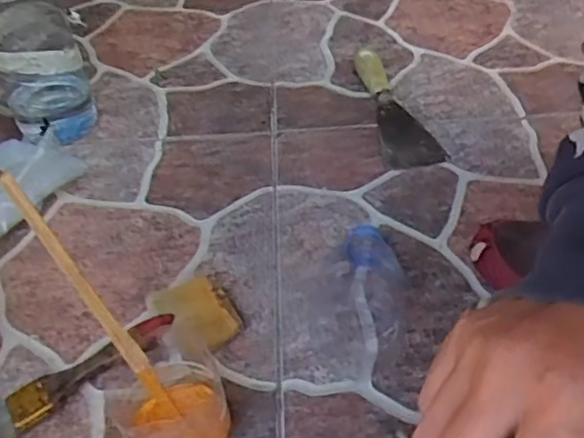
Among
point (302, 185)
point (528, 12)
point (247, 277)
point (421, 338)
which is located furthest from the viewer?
point (528, 12)

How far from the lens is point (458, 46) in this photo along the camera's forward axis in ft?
2.666

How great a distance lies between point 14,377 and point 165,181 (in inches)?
9.23

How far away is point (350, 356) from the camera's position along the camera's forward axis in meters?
0.489

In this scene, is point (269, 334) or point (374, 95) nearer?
point (269, 334)

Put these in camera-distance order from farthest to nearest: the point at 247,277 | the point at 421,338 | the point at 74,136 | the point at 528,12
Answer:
1. the point at 528,12
2. the point at 74,136
3. the point at 247,277
4. the point at 421,338

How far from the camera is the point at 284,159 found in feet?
2.127

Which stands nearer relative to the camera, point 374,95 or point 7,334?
point 7,334

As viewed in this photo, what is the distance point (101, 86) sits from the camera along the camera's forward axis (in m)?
0.785

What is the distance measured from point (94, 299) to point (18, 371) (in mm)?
172

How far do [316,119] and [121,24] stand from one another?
1.219ft

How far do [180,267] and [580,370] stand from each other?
421mm

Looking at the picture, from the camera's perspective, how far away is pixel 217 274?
1.825 feet

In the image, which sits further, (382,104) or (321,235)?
(382,104)

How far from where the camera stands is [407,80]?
2.475 feet

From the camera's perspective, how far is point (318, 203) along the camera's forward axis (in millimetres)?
609

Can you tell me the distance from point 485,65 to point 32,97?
1.760ft

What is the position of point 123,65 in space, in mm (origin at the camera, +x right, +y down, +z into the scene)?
(-219, -200, 818)

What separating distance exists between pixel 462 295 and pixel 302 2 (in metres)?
0.554

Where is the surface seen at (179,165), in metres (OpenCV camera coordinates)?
(-0.118, -0.056, 0.666)

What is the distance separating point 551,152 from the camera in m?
0.648

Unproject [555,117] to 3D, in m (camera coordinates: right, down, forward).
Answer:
(0.291, -0.112, 0.690)

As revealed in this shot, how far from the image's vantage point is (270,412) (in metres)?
0.465
